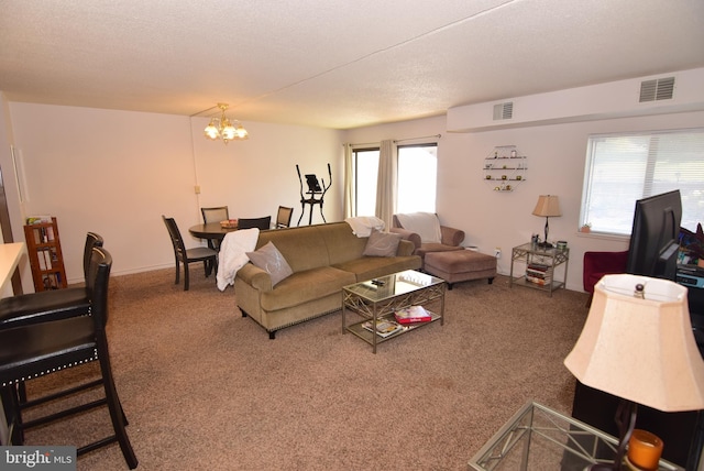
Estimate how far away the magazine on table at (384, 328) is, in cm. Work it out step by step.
Edges: (361, 324), (406, 328)
True size ≈ 40.4 cm
Size in the image = √((406 − 361)² + (328 − 324)²) = 45 px
Focal length ≈ 340 px
Distance from the camera = focal length × true size ÷ size in the image = 340 × 40.4 ÷ 45 = 305.2 cm
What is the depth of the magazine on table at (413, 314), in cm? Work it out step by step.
Edges: (394, 317), (430, 312)
True size ≈ 33.7 cm
Size in the image = √((430 − 394)² + (317 − 312)²) = 36 px
Distance from the camera = focal length × true size ÷ size in the image = 340 × 33.7 ÷ 36 = 318.3 cm
